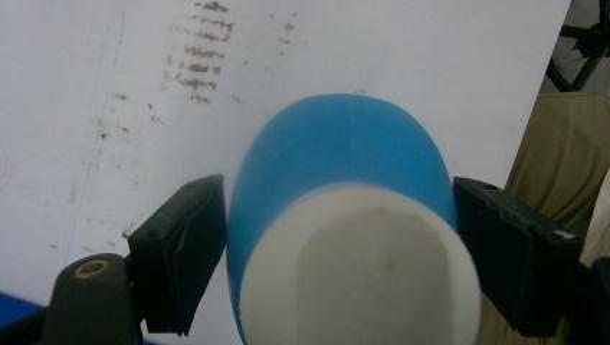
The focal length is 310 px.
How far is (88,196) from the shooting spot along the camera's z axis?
9.18 inches

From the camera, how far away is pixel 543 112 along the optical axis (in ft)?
1.137

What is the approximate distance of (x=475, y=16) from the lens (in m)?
0.220

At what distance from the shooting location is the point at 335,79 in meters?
0.224

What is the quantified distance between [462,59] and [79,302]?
9.78 inches

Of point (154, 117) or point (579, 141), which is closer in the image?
point (154, 117)

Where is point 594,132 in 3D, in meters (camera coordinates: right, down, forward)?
(0.312, -0.043, 0.335)

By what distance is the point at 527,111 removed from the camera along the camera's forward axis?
0.223m

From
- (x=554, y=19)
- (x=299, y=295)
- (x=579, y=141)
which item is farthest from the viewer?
(x=579, y=141)

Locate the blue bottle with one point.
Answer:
[338,151]

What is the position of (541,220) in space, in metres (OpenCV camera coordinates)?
(0.055, 0.011, 0.072)

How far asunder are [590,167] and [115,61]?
462mm

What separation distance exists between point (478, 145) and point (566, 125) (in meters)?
0.199

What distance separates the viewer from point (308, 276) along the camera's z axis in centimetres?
6.0

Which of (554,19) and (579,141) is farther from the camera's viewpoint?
(579,141)

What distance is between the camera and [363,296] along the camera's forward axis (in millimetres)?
60

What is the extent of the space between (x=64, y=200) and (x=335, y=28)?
239 millimetres

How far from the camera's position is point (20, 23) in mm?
227
